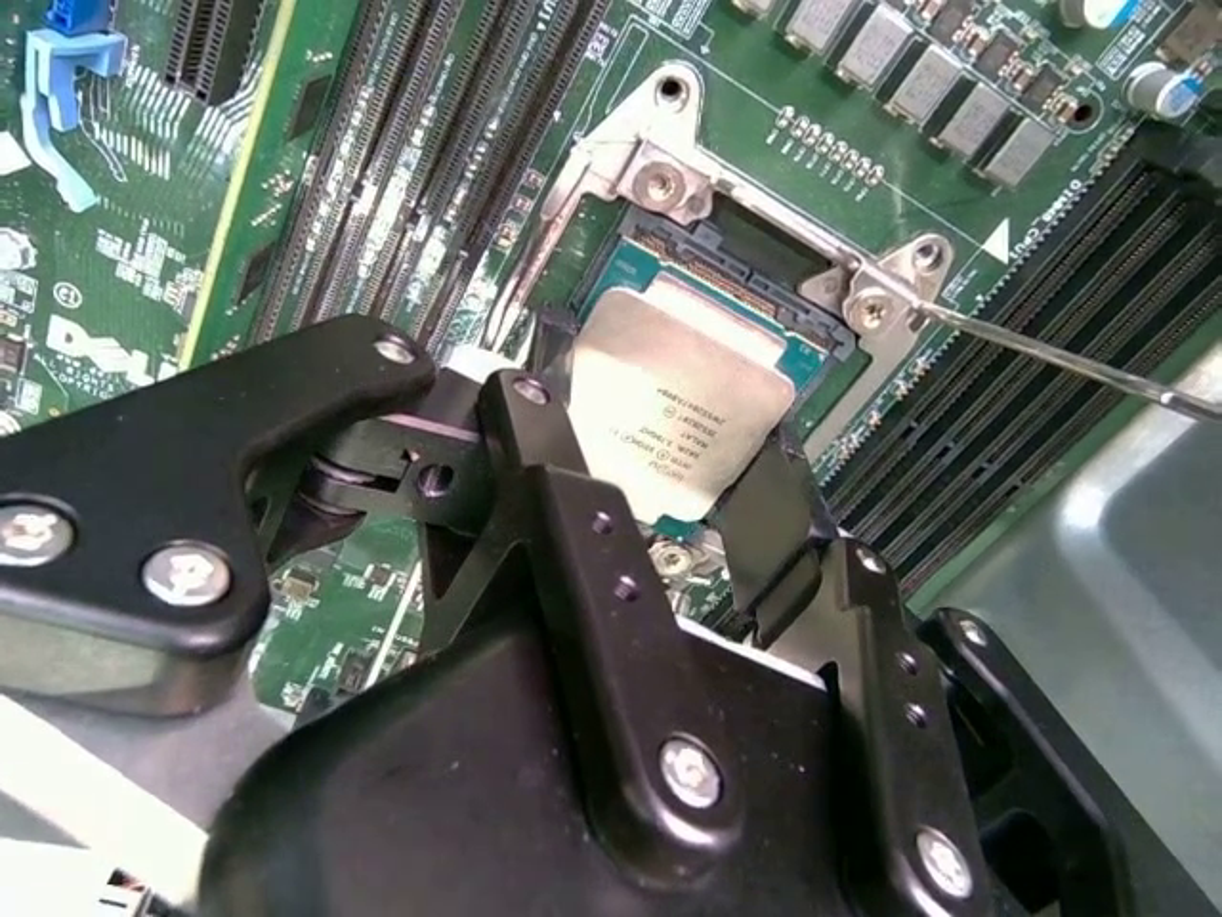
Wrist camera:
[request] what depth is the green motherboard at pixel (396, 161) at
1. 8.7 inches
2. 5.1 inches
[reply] 2
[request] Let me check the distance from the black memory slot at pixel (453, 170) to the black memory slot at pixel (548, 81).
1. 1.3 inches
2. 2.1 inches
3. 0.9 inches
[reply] 3
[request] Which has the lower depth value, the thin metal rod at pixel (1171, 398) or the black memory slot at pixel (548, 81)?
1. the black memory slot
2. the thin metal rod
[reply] 2
